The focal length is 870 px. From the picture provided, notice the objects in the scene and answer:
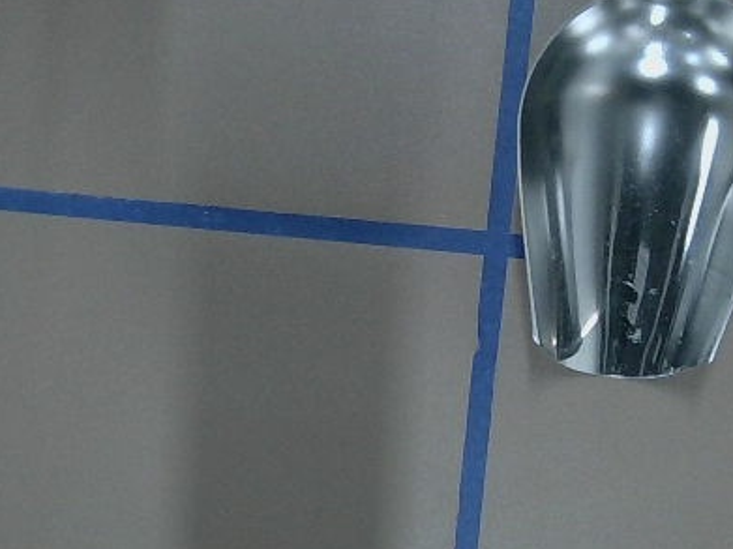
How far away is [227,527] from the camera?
0.370m

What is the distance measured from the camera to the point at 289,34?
368 mm

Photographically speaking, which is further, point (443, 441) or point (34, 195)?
point (34, 195)

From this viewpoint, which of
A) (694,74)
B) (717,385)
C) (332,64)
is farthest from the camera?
(332,64)

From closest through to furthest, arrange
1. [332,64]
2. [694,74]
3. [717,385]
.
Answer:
[694,74] → [717,385] → [332,64]

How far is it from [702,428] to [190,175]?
0.236 m

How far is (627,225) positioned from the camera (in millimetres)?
314

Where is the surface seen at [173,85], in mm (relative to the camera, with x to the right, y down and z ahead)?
(-80, -79, 376)

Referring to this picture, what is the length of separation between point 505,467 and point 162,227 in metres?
0.176

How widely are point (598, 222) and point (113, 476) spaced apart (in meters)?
0.230

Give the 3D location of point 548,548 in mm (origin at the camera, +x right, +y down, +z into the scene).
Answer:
(75, 113, 348)

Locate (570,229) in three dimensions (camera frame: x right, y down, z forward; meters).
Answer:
(0.076, -0.017, 0.320)

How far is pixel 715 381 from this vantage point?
338mm

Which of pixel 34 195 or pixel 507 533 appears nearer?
pixel 507 533

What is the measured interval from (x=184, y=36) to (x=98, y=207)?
80mm

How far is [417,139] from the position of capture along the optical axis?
0.359 m

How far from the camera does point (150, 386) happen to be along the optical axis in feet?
1.235

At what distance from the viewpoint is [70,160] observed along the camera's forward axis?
383 mm

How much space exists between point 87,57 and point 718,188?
0.263 m

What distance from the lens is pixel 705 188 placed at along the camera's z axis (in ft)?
0.998

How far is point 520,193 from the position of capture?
1.158 feet

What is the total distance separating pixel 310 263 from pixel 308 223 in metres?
0.016
